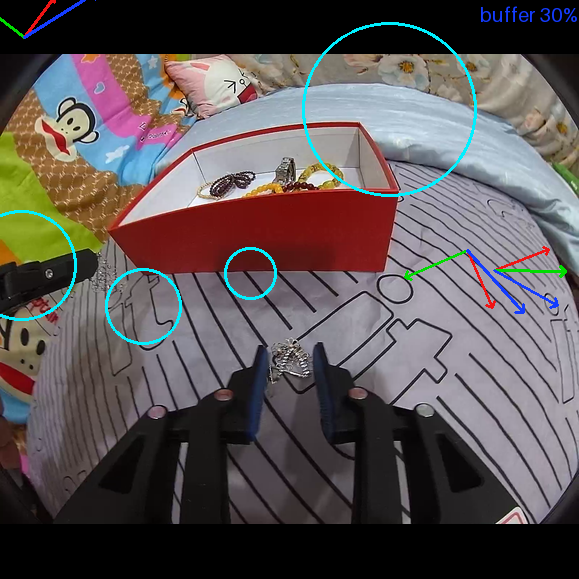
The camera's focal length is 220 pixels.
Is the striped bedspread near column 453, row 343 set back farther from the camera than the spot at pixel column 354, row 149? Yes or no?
No.

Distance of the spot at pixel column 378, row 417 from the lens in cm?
6.3 cm.

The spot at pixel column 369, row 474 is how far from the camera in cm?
4.2 cm.

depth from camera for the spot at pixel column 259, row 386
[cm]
8.7 cm.

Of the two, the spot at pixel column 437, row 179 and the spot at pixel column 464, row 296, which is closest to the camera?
The spot at pixel column 464, row 296.

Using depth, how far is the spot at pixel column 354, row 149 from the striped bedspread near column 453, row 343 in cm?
23.8 cm.

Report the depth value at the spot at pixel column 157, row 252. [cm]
16.1 cm.

